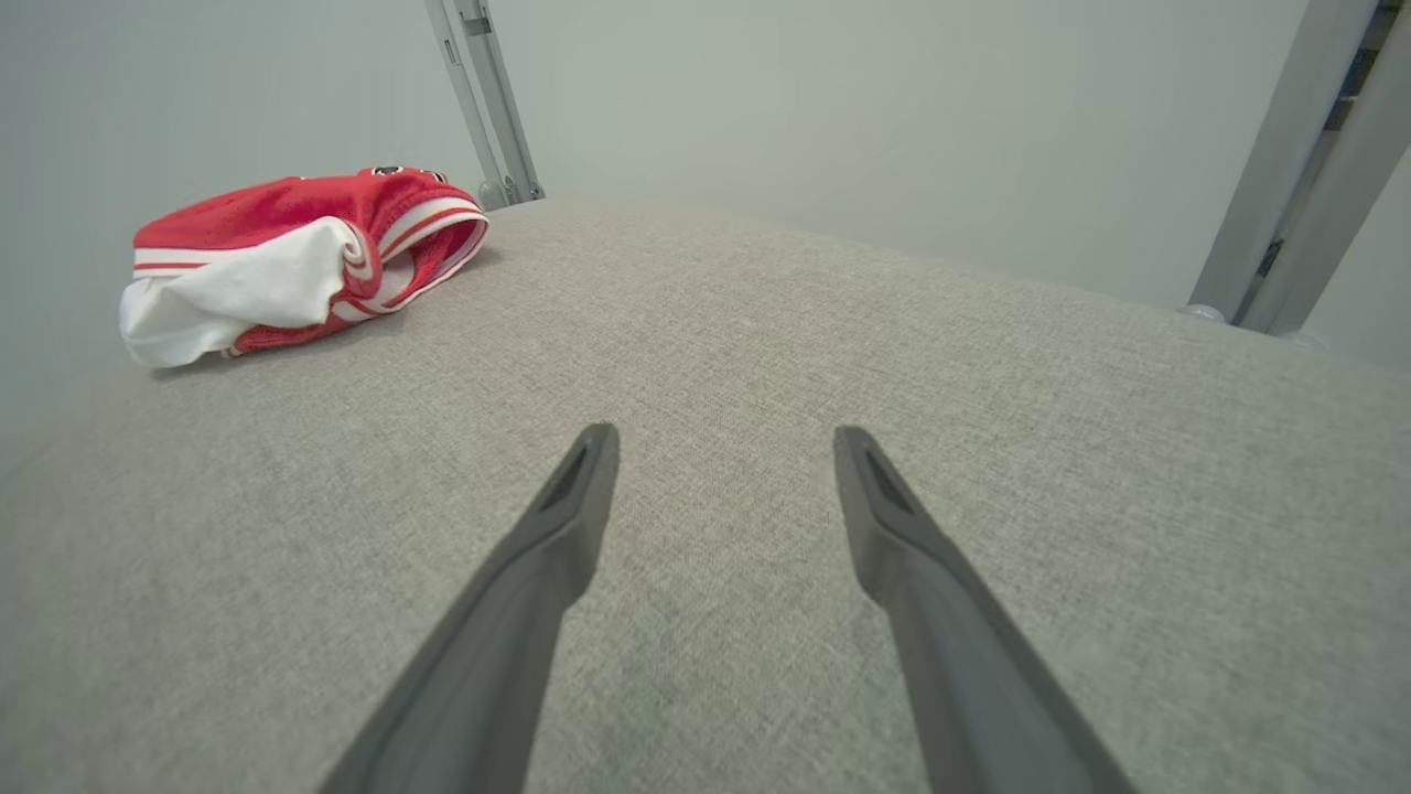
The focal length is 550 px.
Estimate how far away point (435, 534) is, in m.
0.156
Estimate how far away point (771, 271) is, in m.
0.269
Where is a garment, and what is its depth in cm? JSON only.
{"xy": [301, 255], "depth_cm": 24.4}
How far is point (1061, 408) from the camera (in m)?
0.164
